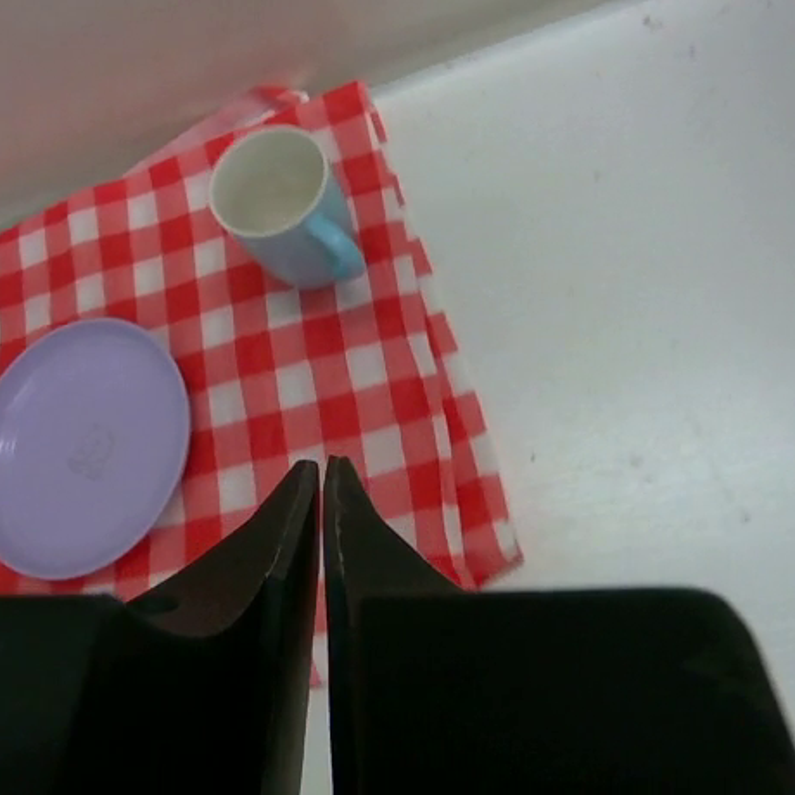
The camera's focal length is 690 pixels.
Q: How far must I translate sideways so my jaws align with the plate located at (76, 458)?
A: 20.1 cm to the left
Q: How far must I translate sideways so my jaws align with the mug?
A: 4.1 cm to the left
Q: How far must I translate sideways so my jaws align with the cloth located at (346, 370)?
A: 0.6 cm to the right
Q: Distance the end effector must still advance to draw level with the mug?
A: 31.3 cm
